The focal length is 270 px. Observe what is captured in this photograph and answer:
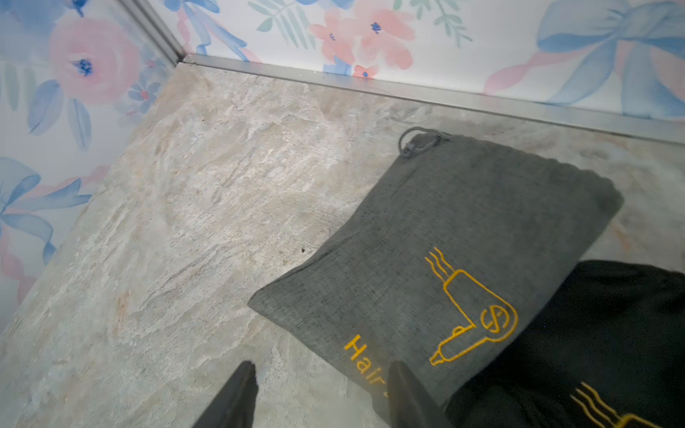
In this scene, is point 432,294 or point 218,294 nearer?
point 432,294

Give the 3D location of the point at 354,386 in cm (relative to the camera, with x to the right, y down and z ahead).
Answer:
(1.0, 15.1, 24.7)

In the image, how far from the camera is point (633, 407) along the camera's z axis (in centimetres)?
15.4

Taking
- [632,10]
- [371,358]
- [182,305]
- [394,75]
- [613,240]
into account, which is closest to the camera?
[371,358]

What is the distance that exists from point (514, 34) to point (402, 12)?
111mm

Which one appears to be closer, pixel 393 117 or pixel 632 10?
pixel 632 10

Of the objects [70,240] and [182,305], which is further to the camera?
[70,240]

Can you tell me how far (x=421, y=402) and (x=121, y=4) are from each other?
0.69m

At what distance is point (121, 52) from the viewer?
476mm

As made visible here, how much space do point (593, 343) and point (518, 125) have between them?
23.0cm

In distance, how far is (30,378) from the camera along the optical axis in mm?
313

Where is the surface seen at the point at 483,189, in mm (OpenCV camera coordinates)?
(116, -19, 232)

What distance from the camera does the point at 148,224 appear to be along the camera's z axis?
1.210 ft

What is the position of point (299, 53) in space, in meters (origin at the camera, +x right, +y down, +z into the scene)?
(-0.064, -0.217, 0.394)

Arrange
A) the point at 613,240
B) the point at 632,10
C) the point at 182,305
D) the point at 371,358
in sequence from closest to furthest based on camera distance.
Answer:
the point at 371,358
the point at 632,10
the point at 613,240
the point at 182,305

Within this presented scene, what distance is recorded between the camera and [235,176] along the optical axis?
1.215 feet

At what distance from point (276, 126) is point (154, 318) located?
28.5 cm

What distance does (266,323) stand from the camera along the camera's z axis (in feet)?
0.93

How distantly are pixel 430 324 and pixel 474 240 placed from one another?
2.72 inches

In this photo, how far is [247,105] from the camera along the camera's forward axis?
0.42 meters

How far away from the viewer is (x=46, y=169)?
423mm

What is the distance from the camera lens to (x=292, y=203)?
33.5 centimetres

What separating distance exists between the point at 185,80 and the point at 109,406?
1.568ft
